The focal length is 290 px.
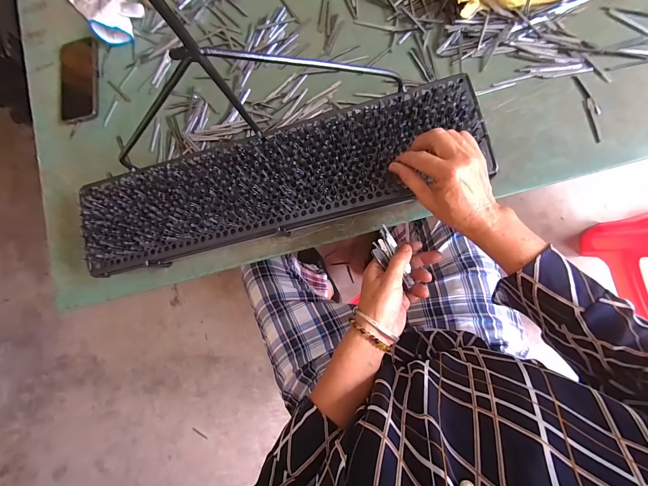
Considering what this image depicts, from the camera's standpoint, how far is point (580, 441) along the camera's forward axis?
8.01 inches

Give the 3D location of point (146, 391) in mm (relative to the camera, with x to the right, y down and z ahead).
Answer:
(-687, 576, 1124)

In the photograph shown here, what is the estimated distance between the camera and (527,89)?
0.445 metres

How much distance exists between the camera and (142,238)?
16.84 inches

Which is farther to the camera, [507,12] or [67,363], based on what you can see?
[67,363]

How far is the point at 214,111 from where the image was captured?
20.46 inches

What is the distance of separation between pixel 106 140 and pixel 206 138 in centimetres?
20.0

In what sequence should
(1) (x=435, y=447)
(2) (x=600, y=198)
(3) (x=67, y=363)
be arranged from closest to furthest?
1. (1) (x=435, y=447)
2. (2) (x=600, y=198)
3. (3) (x=67, y=363)

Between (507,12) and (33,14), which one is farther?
(33,14)

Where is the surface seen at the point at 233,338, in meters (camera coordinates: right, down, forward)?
(-0.354, 0.376, 1.138)

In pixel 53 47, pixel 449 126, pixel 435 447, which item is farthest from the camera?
pixel 53 47

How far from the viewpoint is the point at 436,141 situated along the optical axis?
0.314 m

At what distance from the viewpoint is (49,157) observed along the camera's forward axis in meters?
0.560

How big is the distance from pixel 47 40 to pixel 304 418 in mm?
864

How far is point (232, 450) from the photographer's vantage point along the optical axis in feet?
3.533

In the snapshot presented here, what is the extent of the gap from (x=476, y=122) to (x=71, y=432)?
1.779 meters

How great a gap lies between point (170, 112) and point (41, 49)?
343 mm

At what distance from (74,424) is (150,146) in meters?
1.369

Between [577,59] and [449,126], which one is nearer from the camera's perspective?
[449,126]

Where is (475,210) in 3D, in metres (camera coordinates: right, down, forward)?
(0.162, -0.035, 0.311)

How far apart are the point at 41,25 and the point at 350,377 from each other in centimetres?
88.8

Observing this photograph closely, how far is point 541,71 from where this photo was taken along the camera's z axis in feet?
1.439

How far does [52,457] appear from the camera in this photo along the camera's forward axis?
1.186m
